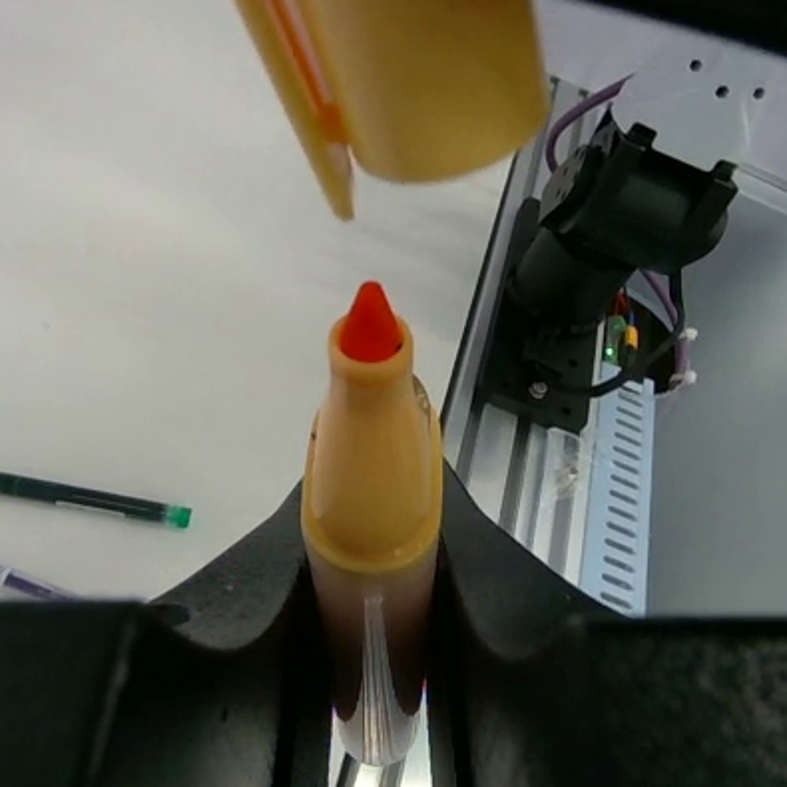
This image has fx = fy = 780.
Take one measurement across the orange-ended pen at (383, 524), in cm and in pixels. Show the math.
Real size ≈ 1.4 cm
Edges: (303, 524), (439, 524)
Size in the image = 439 − 303 = 136 px
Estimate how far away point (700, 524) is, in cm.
45.7
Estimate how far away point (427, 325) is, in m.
0.486
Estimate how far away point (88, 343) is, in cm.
40.1
